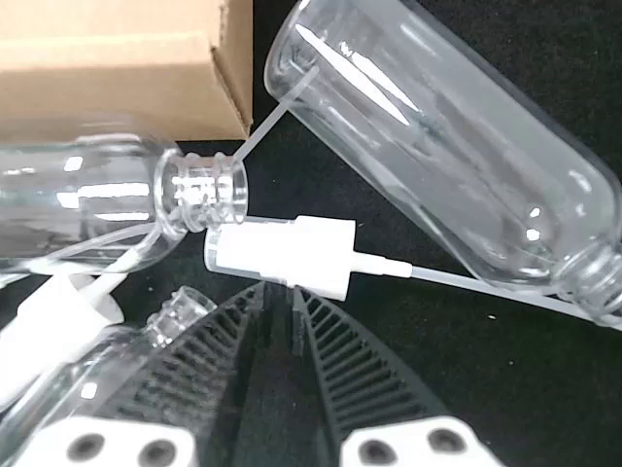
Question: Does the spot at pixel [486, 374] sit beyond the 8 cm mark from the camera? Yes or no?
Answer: Yes.

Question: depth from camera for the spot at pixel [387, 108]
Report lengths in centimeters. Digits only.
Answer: 15.1

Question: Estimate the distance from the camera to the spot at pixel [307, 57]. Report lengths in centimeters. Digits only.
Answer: 15.3

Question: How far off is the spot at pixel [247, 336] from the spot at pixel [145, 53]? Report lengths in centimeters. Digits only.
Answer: 8.0

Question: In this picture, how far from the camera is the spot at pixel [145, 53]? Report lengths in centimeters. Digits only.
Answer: 12.0

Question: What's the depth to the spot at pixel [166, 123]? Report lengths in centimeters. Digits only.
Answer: 16.4

